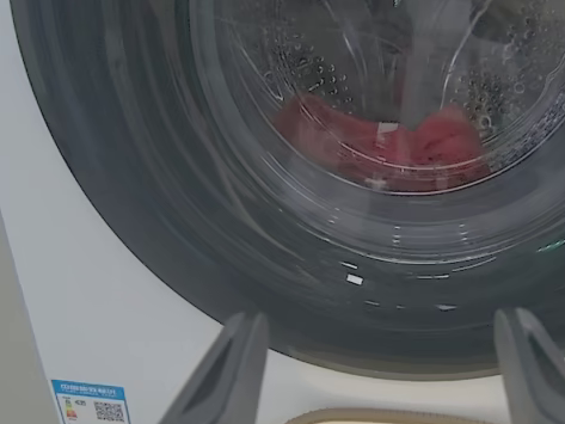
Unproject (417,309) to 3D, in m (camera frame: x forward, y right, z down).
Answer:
(0.397, 0.092, 0.068)

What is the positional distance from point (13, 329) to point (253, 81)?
1.654 ft

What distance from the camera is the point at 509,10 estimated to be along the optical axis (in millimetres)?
376

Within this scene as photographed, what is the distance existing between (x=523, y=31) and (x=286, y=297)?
24.1 centimetres

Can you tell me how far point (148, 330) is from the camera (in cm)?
47.3

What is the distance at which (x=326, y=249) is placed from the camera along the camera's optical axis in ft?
1.342

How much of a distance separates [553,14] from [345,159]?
0.178 m

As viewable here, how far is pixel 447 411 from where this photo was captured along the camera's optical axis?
1.574 feet

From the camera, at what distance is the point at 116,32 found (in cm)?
34.9

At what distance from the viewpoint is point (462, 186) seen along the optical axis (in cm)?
42.7

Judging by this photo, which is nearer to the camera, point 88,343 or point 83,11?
point 83,11

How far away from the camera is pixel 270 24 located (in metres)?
0.393

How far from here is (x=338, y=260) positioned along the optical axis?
1.331ft

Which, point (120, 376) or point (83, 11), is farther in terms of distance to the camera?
point (120, 376)

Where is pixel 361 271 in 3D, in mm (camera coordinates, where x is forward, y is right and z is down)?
(403, 54, 42)

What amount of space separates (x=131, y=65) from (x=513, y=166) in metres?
0.263

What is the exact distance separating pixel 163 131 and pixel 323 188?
0.397 ft

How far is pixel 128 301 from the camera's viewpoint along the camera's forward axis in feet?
1.509

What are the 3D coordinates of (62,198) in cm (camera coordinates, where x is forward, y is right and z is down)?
(42.1, -14.7, -0.8)

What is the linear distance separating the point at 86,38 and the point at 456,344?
0.976ft
